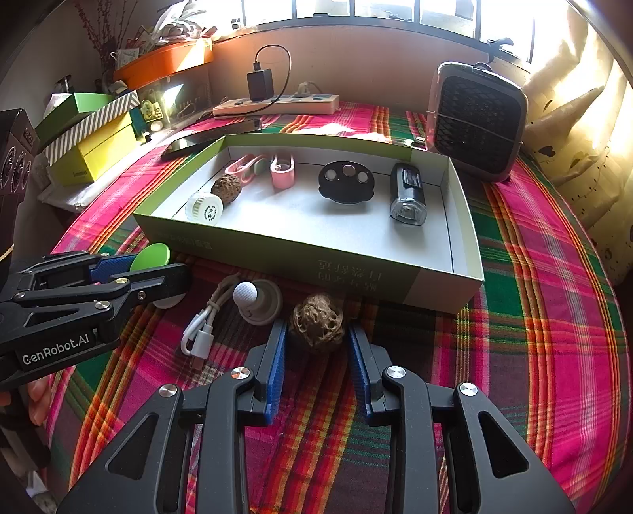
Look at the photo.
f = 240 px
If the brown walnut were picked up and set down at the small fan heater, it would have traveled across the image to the right.
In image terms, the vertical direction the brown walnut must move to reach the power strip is up.
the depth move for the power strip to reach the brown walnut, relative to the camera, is closer
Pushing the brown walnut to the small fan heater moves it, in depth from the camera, farther
